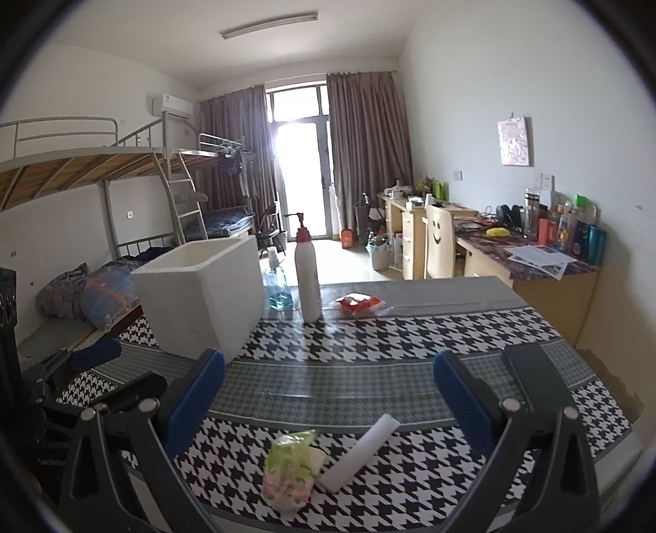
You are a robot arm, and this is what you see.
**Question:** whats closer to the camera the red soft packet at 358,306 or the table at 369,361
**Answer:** The table.

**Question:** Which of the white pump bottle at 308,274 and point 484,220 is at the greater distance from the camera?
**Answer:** Point 484,220.

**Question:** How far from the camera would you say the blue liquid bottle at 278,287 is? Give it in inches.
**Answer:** 20.0 in.

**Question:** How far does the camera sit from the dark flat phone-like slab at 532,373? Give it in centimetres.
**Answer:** 24.3 cm.

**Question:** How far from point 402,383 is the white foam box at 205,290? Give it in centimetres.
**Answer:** 28.8 cm.

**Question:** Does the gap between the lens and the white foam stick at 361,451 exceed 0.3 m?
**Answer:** No.

